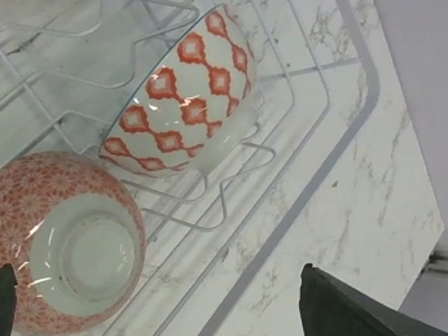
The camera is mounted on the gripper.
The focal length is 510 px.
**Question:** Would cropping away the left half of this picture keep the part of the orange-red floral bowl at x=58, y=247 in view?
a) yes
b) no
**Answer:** b) no

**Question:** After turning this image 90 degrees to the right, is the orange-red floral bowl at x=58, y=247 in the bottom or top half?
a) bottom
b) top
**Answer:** b) top

